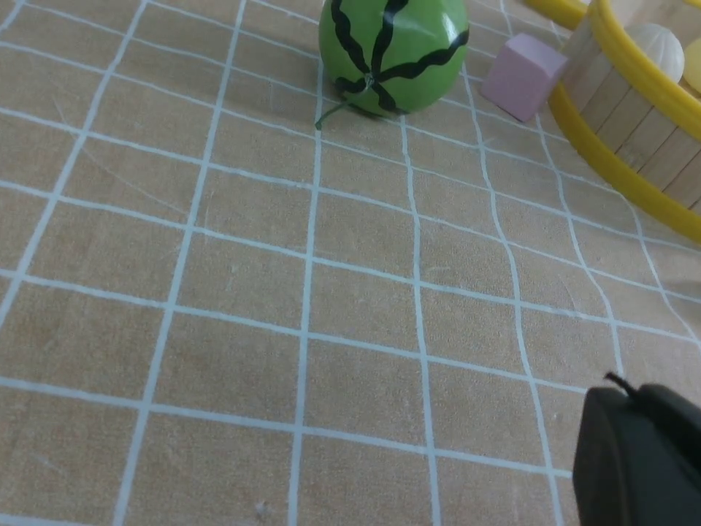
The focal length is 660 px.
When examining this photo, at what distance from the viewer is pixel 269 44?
0.350m

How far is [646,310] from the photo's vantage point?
31.7 centimetres

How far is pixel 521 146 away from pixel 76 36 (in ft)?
0.778

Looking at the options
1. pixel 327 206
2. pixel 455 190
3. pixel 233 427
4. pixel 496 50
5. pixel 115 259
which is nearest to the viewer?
pixel 233 427

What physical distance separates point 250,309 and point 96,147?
0.088 metres

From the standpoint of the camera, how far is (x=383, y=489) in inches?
7.81

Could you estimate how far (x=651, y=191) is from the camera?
379 mm

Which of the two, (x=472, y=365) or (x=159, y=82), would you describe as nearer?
(x=472, y=365)

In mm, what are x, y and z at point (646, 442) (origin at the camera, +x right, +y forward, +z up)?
(43, 95, -26)

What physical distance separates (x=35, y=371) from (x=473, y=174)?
23.3 cm

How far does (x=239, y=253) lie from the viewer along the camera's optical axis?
242 mm

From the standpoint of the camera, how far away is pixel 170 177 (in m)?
0.255

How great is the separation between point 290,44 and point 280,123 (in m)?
0.075

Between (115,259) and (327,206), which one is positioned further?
(327,206)

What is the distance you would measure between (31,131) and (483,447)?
0.196m

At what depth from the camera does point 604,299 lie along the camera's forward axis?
309 mm

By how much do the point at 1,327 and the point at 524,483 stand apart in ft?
0.554

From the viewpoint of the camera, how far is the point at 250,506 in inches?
7.07

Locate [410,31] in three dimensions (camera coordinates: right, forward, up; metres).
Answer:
(0.027, 0.296, 0.104)

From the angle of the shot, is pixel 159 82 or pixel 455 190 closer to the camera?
pixel 159 82

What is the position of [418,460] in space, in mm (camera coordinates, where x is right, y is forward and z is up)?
(22, 210, -63)

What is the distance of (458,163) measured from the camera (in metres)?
0.346

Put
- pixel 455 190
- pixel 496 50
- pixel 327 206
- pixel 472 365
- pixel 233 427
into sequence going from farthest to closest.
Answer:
pixel 496 50
pixel 455 190
pixel 327 206
pixel 472 365
pixel 233 427
